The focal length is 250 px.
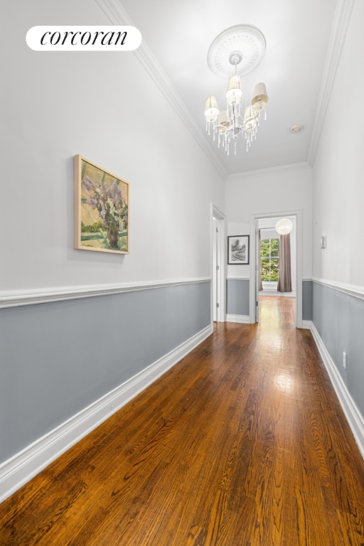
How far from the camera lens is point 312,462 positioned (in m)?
1.30

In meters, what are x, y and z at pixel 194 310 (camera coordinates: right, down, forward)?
(0.17, 0.50, 3.26)

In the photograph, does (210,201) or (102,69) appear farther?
(210,201)

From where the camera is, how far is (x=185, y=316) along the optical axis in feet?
9.78

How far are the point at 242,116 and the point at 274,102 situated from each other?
368 millimetres

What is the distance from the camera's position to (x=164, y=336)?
2.49 m

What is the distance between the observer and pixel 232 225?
4.86 meters

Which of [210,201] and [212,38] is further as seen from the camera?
[210,201]

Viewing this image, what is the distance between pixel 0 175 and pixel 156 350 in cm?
181

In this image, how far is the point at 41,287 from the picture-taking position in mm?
1274

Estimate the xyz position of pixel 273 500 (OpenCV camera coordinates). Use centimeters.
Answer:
(41, 101, 109)

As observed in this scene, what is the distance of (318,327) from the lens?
3.50 meters

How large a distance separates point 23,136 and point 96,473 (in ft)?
5.61

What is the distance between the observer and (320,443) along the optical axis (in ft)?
4.75

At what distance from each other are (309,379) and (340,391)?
37 cm

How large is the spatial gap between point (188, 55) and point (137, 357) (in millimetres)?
2681

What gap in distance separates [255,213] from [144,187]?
3.04 meters

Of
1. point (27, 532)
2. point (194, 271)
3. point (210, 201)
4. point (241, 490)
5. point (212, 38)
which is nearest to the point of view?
point (27, 532)

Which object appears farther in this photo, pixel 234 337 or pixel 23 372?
pixel 234 337

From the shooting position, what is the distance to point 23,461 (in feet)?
3.85

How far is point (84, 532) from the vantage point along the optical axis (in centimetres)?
96

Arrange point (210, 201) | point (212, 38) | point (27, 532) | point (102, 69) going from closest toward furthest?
point (27, 532) < point (102, 69) < point (212, 38) < point (210, 201)

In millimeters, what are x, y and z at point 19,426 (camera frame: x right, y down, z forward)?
(-772, 728, 1167)
